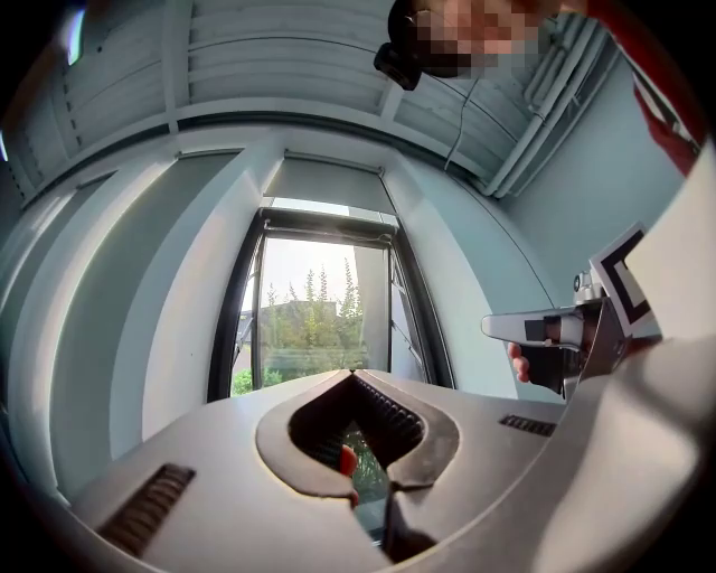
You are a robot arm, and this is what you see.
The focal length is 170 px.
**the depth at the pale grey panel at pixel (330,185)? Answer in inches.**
Depth: 36.0 inches.

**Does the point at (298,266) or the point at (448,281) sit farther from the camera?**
The point at (298,266) is deeper.

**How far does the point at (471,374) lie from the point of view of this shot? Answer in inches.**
I'd estimate 17.4 inches.

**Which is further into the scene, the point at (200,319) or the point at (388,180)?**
Looks like the point at (388,180).

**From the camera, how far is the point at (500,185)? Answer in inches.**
Roughly 48.4 inches.

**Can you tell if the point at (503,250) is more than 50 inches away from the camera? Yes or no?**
no

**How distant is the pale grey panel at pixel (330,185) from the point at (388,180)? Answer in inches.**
Looks like 18.2 inches.

